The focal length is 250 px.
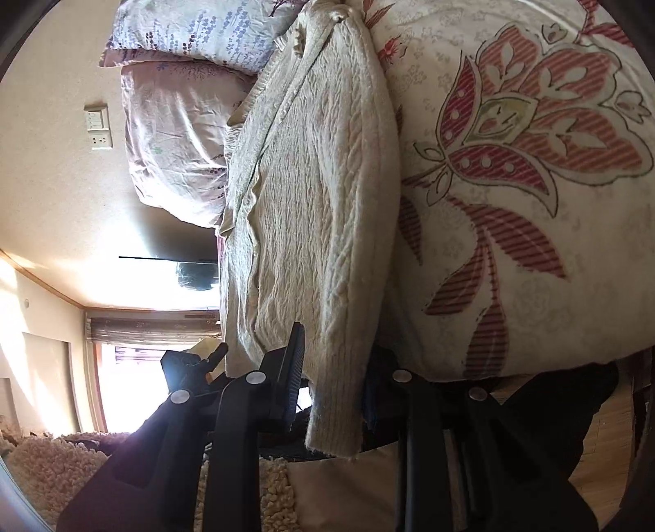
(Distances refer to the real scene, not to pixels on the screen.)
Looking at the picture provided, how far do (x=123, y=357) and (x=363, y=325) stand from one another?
13.152 ft

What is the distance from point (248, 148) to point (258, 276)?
0.205m

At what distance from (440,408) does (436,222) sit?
0.213 ft

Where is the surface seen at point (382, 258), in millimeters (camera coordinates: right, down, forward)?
(21, -3, 92)

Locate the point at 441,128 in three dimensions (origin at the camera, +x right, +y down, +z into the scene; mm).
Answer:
(45, -54, 81)

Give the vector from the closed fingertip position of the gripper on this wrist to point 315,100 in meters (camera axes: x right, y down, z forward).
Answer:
(-0.010, -0.167, 0.038)

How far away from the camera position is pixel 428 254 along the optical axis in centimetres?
9.0

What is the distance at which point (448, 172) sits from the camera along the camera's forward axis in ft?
0.266

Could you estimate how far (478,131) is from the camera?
2.63 inches

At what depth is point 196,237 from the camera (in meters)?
1.057

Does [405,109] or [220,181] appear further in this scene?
[220,181]

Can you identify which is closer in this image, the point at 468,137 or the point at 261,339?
the point at 468,137

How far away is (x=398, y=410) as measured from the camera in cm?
6.5

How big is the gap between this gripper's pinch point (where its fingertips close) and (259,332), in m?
0.129

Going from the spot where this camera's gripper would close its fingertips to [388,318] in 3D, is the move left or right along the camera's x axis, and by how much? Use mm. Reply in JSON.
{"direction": "right", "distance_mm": 26}

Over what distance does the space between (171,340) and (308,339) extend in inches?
134.25

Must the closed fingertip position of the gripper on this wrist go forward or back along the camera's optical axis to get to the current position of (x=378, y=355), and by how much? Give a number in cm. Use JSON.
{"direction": "back", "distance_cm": 3.6}

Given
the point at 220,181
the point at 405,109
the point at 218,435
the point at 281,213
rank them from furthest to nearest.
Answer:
the point at 220,181, the point at 281,213, the point at 405,109, the point at 218,435

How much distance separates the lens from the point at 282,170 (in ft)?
0.734

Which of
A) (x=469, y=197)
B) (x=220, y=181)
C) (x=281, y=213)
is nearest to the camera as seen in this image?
(x=469, y=197)

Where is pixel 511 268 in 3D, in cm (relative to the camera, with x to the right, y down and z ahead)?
(5.4, 0.1, 6.0)

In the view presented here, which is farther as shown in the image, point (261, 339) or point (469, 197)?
point (261, 339)

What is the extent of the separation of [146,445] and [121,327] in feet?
12.312

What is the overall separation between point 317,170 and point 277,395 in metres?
0.136

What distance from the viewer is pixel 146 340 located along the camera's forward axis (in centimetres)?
264.5

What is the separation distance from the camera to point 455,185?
0.079 m

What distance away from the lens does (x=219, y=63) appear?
32.6 cm
